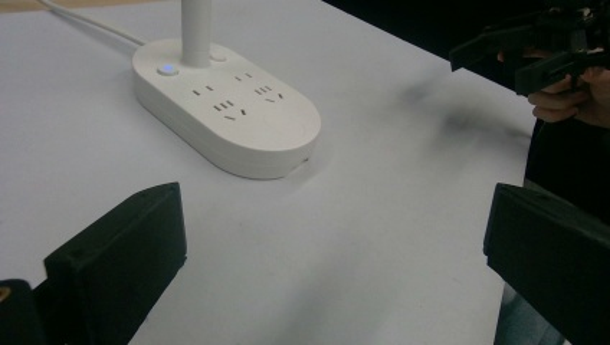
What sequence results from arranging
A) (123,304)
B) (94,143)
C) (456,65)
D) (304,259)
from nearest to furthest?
(123,304) < (304,259) < (94,143) < (456,65)

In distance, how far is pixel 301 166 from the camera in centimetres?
25.8

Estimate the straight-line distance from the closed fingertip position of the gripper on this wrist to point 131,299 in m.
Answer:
0.069

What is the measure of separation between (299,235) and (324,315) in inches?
2.12

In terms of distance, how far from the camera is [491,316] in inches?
7.83

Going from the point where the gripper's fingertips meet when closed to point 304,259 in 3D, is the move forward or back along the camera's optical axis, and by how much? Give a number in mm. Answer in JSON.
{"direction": "forward", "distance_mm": 83}

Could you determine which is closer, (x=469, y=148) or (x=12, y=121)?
(x=12, y=121)

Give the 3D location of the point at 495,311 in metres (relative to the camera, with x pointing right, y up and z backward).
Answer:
(0.124, -0.091, -0.202)

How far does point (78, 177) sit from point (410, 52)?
19.83 inches

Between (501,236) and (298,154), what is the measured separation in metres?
0.163

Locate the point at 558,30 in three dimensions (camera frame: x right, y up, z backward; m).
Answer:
(0.235, 0.132, -0.288)

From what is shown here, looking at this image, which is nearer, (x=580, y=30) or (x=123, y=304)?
(x=123, y=304)

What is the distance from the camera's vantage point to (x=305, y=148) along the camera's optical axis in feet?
0.773

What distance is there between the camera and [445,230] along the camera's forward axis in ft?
0.805

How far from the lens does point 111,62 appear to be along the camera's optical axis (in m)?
0.294

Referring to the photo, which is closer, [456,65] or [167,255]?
[167,255]

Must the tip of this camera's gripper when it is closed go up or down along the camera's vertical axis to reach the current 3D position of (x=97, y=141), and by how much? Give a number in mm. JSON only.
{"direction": "up", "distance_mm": 30}

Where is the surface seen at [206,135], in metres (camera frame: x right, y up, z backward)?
(-0.070, 0.026, -0.221)

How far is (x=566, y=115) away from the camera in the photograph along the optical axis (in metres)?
0.333

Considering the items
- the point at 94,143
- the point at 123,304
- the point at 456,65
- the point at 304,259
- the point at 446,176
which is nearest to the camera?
the point at 123,304

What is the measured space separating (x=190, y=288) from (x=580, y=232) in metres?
0.165

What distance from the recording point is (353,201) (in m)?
0.244

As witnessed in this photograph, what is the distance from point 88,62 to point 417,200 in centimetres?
32.2

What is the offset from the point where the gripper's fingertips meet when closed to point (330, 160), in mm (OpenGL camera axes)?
(12, 18, -159)

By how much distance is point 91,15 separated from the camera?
0.350 meters

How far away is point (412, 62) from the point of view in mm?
495

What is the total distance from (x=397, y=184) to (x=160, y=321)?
204mm
